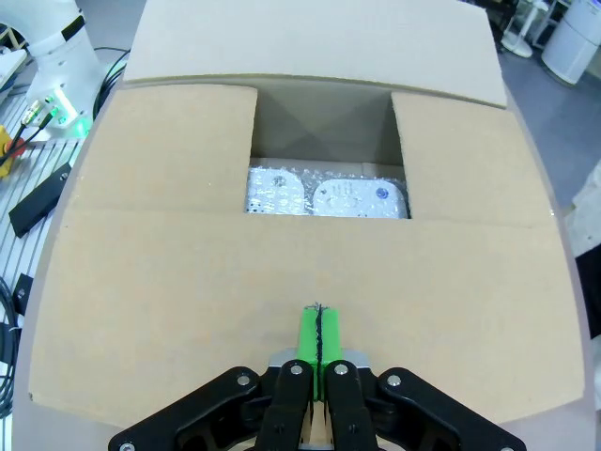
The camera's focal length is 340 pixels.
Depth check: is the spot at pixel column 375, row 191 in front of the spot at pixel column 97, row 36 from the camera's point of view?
Yes.
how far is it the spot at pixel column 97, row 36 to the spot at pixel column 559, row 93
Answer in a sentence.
I'd say 335.0 cm.
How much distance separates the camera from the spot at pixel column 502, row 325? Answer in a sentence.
It's 15.5 cm away.
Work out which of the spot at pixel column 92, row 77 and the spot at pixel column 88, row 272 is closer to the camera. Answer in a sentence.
The spot at pixel column 88, row 272 sits closer.
